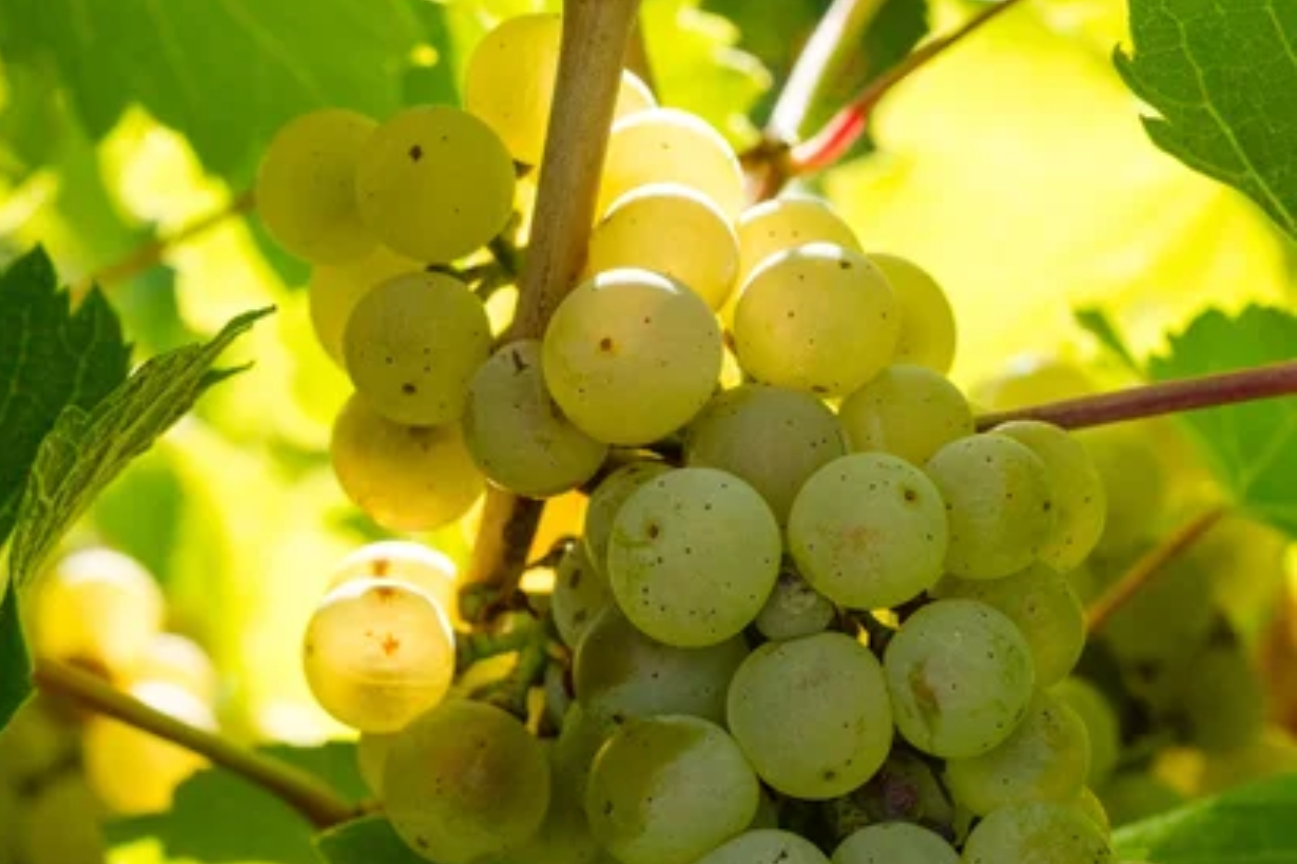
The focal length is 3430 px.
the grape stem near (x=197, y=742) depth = 0.32 meters
